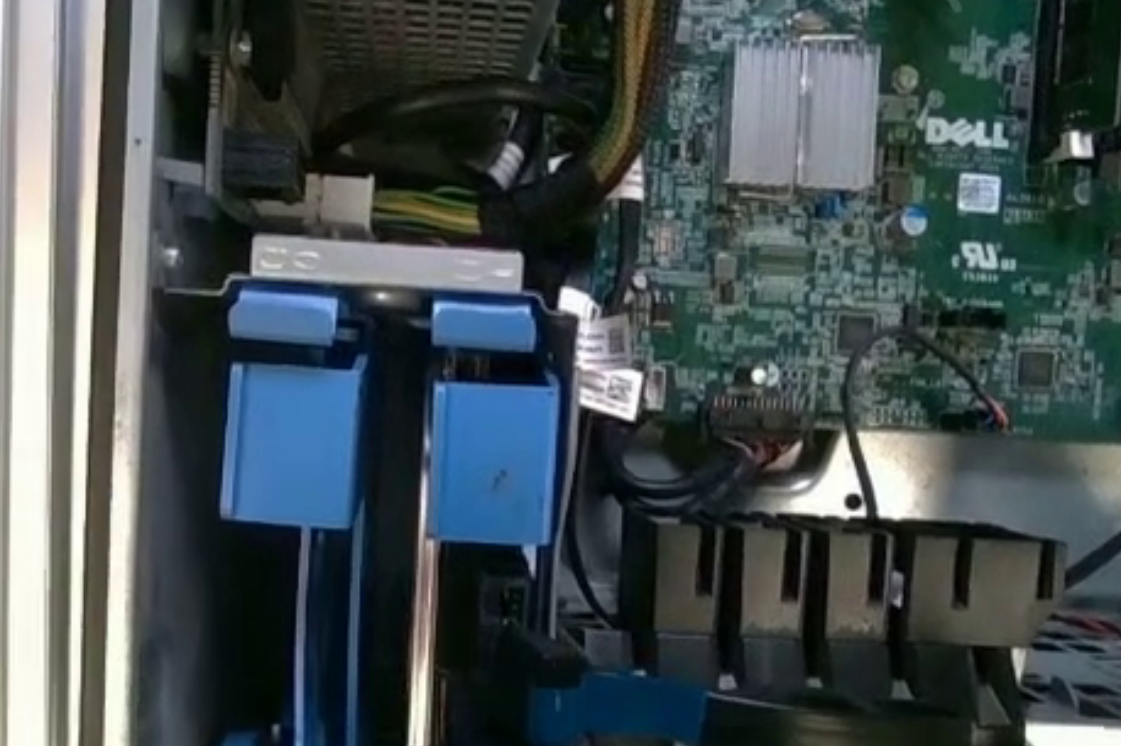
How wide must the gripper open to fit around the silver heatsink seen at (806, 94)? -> 1.7 inches
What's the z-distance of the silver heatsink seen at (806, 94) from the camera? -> 11.3 inches
